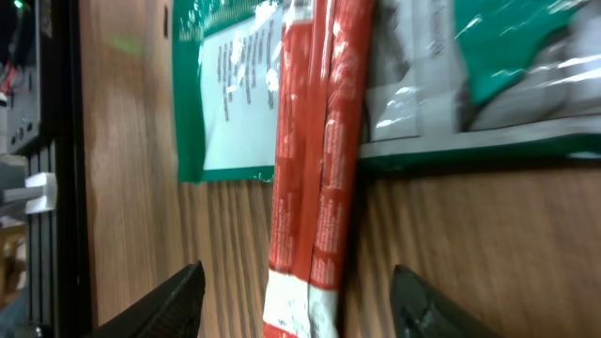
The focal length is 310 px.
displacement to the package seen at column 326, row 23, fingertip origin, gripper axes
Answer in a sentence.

Reaching the package seen at column 326, row 23 means the fingers travel 0.9 cm to the right, 7.3 cm up and 2.9 cm forward.

